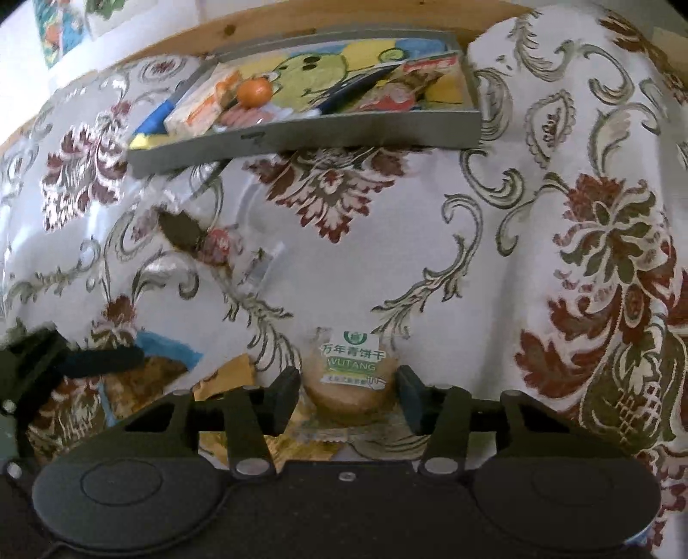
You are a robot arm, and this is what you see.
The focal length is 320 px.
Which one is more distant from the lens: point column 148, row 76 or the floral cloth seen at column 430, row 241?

Point column 148, row 76.

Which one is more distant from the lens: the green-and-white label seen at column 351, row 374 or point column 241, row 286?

Point column 241, row 286.

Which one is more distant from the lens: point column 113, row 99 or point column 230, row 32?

Point column 230, row 32.

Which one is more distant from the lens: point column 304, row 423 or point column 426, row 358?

Point column 426, row 358.

